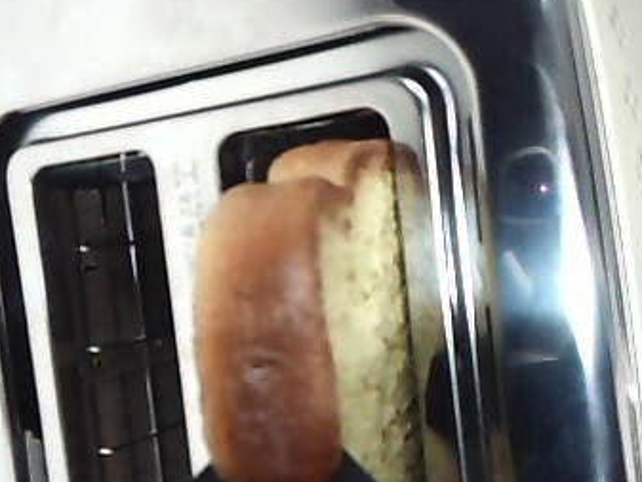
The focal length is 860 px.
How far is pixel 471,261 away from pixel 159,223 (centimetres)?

About 11.1 cm.

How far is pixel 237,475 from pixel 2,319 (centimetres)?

About 11.9 cm.

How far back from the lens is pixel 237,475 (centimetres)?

About 10.6 cm.

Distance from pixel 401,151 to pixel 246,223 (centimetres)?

About 4.6 cm.

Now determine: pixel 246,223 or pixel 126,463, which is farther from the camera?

Pixel 126,463.

